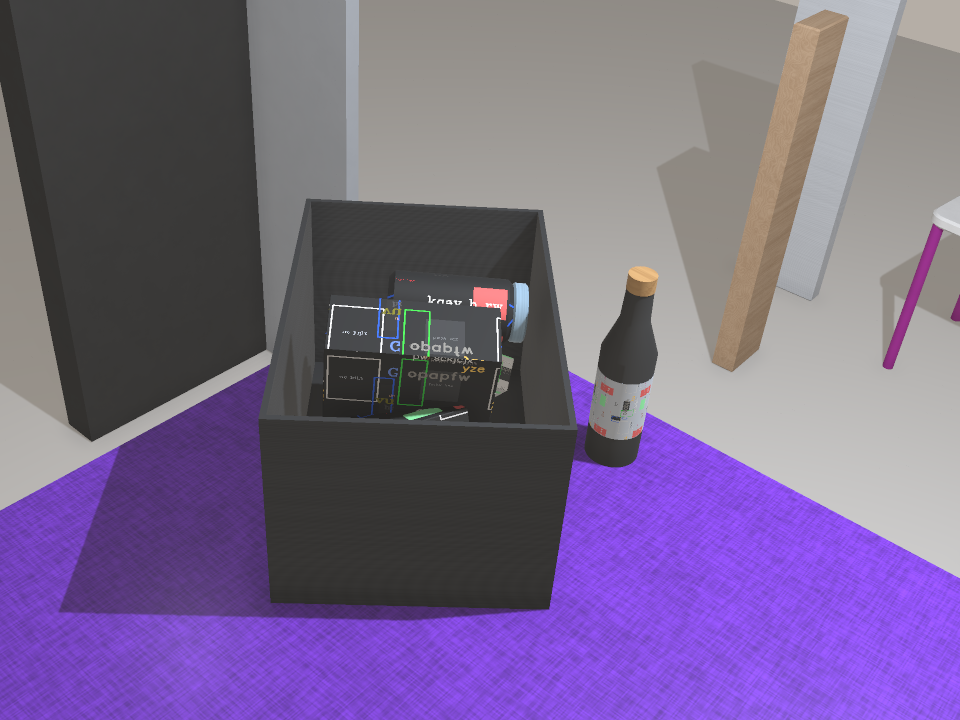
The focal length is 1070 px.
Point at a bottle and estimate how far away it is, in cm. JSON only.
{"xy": [624, 376], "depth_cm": 111.0}
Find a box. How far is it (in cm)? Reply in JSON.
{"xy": [409, 357], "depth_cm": 96.4}
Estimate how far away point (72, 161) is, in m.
2.065
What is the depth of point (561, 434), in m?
0.885
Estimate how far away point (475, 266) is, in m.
1.224
